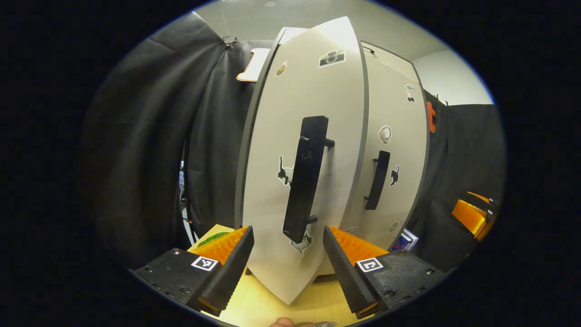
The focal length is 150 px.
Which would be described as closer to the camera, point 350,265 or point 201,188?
point 350,265

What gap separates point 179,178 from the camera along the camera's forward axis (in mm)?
640

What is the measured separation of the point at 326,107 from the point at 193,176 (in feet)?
2.53

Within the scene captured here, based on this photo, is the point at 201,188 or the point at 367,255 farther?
the point at 201,188

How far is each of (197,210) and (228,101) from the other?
28.55 inches

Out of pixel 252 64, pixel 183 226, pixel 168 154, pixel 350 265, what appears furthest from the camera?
pixel 183 226

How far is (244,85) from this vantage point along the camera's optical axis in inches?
25.06

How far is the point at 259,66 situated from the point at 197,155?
61.9 centimetres

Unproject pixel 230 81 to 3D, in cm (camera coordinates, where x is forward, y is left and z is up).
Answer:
(63.0, 33.3, 53.0)

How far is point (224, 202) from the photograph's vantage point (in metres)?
0.75

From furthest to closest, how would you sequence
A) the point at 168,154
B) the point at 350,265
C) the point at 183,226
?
the point at 183,226 > the point at 168,154 > the point at 350,265

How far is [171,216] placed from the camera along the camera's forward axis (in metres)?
0.53

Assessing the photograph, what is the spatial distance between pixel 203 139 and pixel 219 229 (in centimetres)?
61.1

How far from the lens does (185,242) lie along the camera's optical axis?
659 mm

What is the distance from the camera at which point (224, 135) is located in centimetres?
68.2

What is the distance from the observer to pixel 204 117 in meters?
0.63

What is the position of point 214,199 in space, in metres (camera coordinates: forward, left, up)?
(0.732, 0.441, -0.222)

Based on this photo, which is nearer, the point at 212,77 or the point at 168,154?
the point at 168,154

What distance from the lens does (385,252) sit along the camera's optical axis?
7.3cm

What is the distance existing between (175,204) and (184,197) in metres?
0.11

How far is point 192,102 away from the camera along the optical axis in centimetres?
53.2

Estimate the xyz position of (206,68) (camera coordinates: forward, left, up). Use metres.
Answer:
(0.524, 0.463, 0.606)

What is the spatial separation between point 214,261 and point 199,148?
74.4cm
